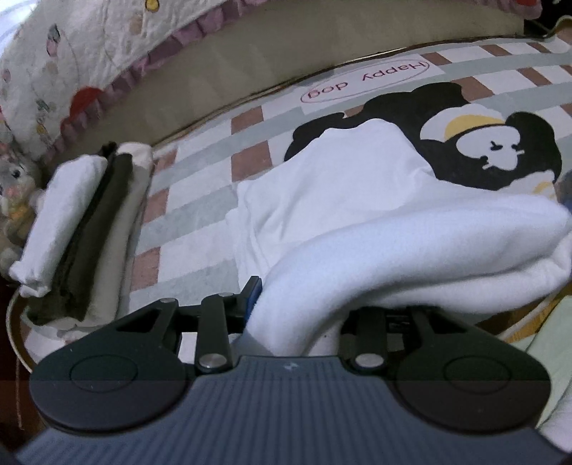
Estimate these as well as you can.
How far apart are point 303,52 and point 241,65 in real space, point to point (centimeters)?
13.1 centimeters
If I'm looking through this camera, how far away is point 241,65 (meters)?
0.487 meters
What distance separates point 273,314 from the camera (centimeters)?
9.4 centimeters
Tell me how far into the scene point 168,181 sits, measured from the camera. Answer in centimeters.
47.7 centimeters
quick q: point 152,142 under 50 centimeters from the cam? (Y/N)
N
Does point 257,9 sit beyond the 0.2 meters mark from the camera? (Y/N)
Y
